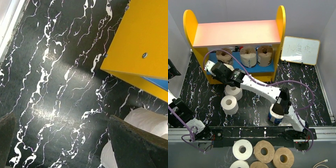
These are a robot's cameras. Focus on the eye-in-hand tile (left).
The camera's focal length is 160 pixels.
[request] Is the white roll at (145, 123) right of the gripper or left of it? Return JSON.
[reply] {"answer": "right"}
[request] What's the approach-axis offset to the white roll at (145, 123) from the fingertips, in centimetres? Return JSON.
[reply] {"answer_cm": 12.7}
